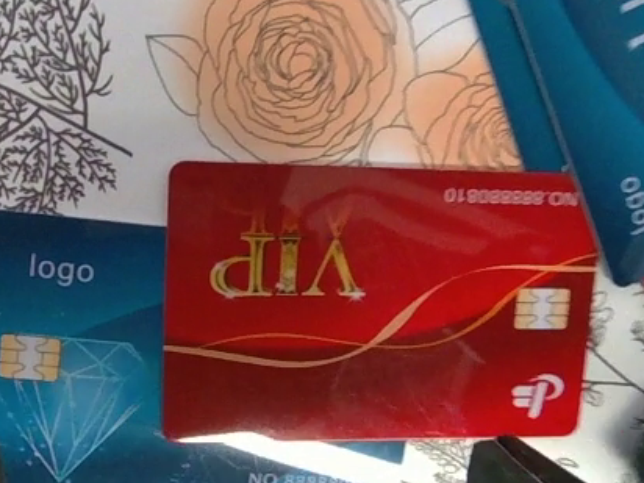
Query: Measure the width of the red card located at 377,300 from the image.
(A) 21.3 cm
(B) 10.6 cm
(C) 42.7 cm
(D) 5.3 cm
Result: D
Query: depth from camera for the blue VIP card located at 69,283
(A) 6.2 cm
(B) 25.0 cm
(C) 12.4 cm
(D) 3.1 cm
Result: C
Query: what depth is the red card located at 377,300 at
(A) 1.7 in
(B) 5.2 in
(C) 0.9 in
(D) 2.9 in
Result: B
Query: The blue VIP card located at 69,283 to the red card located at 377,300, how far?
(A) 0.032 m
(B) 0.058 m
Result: B
